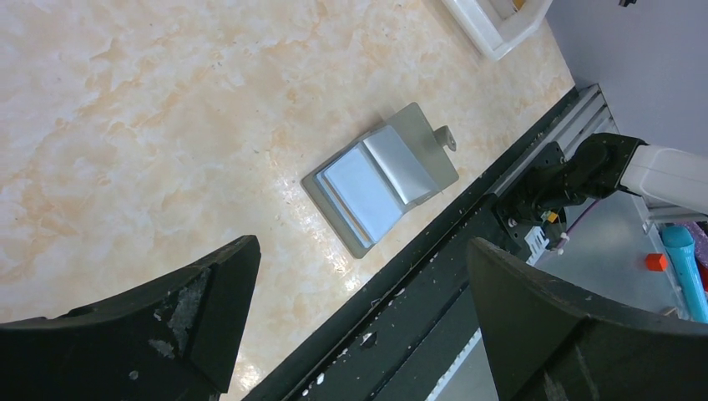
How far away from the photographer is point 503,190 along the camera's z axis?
51.9 cm

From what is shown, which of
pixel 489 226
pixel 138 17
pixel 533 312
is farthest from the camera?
pixel 489 226

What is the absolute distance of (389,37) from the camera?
0.45m

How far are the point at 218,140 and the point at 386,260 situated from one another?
215mm

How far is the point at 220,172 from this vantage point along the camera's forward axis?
32.8 centimetres

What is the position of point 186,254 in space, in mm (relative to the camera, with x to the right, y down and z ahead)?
(-148, 46, 306)

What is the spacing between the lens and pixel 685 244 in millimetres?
718

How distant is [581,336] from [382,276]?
0.34m

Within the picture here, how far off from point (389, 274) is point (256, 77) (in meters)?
0.25

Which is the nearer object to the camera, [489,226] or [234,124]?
[234,124]

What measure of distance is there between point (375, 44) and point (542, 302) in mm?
408

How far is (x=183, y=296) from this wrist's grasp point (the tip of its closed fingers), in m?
0.07

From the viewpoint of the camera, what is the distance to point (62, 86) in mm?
275

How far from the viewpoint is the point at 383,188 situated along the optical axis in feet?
1.31

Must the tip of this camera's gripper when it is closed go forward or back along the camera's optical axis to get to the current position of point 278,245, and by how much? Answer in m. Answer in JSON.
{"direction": "forward", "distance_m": 0.198}

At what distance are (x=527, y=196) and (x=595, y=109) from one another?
311mm

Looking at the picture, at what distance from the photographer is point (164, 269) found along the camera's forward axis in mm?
297

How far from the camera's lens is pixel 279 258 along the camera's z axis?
1.135 feet

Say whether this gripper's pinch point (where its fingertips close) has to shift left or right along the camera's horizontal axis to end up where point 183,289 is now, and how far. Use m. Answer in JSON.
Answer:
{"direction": "left", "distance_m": 0.044}

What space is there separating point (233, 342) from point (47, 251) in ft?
0.76

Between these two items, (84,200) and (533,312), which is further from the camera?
(84,200)

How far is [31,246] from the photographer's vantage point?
25.6 centimetres

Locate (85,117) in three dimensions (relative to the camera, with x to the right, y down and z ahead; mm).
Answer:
(-216, -66, 281)

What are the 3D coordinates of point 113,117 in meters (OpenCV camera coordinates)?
(-0.200, -0.068, 0.290)

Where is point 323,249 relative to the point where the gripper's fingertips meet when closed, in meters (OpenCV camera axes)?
(-0.037, 0.031, 0.222)

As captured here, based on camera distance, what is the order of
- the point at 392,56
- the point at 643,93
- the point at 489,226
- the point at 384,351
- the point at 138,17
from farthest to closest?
the point at 643,93
the point at 489,226
the point at 392,56
the point at 384,351
the point at 138,17
